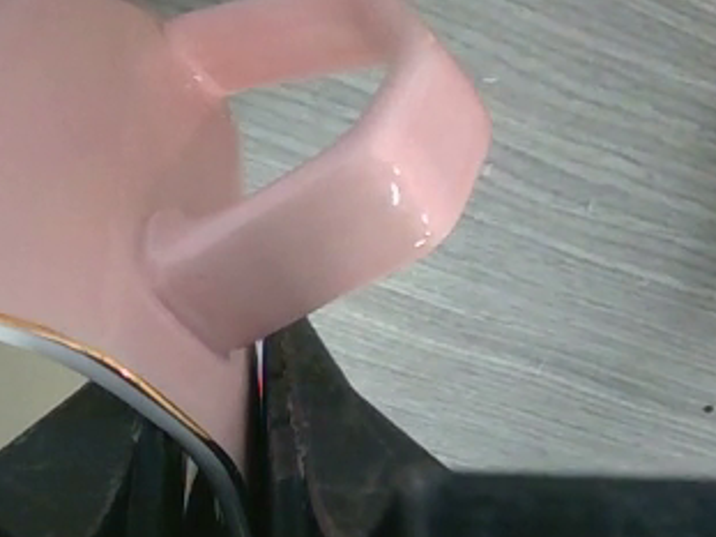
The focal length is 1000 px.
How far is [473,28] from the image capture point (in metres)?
0.235

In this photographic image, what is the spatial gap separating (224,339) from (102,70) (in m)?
0.037

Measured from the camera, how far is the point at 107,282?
0.305ft

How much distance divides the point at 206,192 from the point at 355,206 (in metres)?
0.029

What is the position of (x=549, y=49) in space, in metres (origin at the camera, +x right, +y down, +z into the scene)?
(0.045, -0.053, 0.242)

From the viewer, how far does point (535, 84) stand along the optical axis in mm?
245

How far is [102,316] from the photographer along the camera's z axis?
90 mm

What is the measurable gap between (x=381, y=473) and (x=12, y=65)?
60 mm

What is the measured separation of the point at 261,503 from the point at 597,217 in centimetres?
18.1

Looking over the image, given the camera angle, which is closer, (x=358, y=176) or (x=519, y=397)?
(x=358, y=176)

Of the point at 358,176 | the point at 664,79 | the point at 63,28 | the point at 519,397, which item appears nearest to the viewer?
the point at 358,176

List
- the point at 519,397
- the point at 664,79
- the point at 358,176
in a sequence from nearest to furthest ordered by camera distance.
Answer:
the point at 358,176
the point at 664,79
the point at 519,397

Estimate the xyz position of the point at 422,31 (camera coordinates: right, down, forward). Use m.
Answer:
(0.006, -0.025, 0.103)

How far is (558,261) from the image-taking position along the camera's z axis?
0.880ft

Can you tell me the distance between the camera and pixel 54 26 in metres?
0.115

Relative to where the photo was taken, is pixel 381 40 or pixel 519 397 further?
pixel 519 397

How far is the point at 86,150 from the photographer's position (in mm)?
102

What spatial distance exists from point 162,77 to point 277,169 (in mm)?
114

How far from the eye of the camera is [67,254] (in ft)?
0.301

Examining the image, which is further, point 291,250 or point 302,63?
point 302,63

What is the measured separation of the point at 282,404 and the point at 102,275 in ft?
0.074

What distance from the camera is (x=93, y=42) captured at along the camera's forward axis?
0.387 feet

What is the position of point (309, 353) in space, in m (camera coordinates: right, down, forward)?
(-0.006, 0.010, 0.119)
